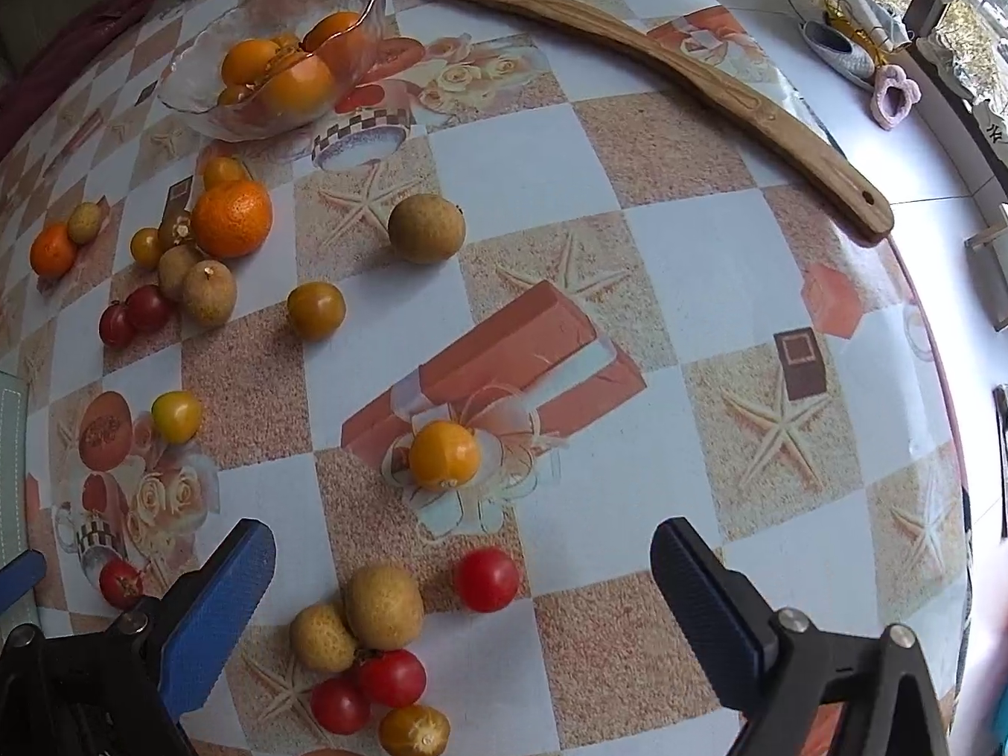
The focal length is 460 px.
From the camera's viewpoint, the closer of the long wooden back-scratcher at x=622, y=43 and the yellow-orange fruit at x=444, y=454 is the yellow-orange fruit.
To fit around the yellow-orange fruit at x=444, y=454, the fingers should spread 0.9 inches.
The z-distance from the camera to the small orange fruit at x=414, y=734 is 4.7 inches.
